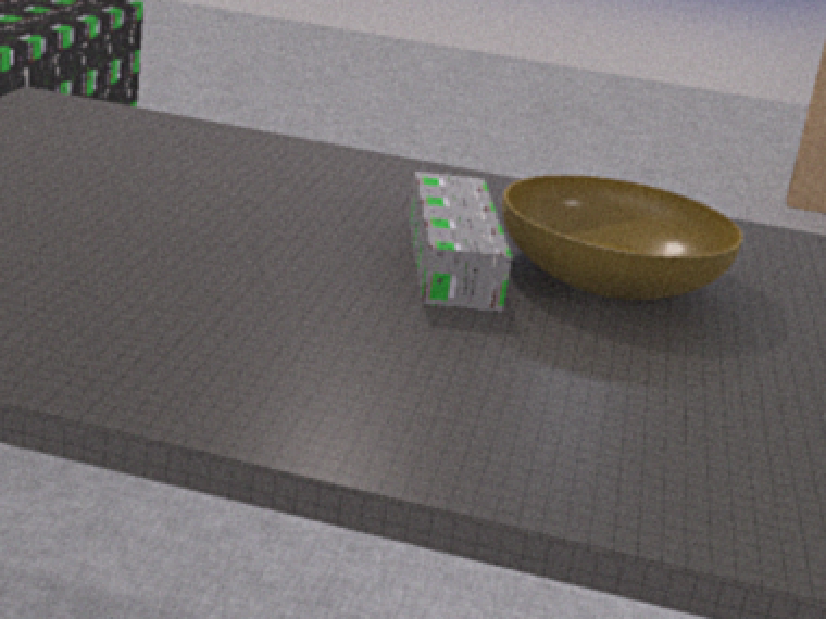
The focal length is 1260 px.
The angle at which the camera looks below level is 23 deg.
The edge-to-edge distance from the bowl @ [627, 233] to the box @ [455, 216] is 8 mm.
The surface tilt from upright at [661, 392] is 90 deg.
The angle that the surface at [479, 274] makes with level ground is 90 deg.
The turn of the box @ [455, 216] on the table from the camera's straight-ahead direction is 7 deg.
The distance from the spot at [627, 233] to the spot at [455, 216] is 221 mm.
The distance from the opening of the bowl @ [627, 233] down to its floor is 56 mm.
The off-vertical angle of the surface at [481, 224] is 90 deg.
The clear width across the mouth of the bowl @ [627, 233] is 215 mm.
